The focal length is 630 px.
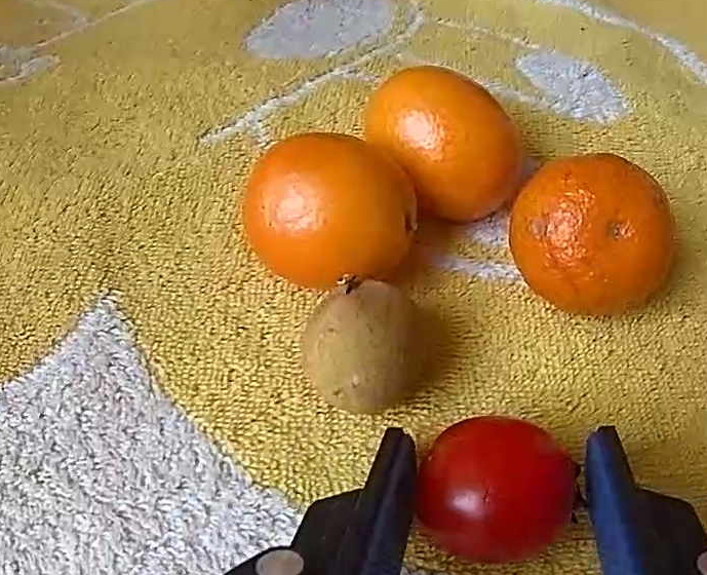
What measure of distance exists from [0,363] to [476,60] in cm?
18.4

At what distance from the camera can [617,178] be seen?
0.136 meters

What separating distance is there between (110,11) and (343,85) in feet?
0.437

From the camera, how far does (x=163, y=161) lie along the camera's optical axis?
0.608 feet

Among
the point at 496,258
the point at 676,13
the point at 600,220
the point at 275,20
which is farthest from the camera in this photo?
the point at 676,13

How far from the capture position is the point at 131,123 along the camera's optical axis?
0.197 m

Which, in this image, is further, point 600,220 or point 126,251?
point 126,251

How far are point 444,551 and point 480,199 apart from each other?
8.8 centimetres

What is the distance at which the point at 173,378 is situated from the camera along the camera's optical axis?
0.473 feet

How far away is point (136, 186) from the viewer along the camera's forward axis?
17.9 cm

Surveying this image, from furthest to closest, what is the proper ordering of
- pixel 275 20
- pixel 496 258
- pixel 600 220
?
pixel 275 20, pixel 496 258, pixel 600 220

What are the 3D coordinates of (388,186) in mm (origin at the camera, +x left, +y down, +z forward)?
(-8, -23, 143)

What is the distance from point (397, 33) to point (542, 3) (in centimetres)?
7.9

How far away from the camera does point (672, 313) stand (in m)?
0.152

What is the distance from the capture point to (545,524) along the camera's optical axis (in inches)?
4.04

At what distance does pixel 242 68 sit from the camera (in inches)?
8.47

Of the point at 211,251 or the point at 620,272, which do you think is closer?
the point at 620,272

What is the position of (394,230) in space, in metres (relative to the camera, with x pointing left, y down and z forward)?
(-0.009, -0.013, 0.144)

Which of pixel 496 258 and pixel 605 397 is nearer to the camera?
pixel 605 397

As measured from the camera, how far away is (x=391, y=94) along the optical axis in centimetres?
16.0

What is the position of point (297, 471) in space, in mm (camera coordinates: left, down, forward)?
(13, 39, 130)

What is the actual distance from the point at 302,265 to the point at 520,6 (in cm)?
18.2
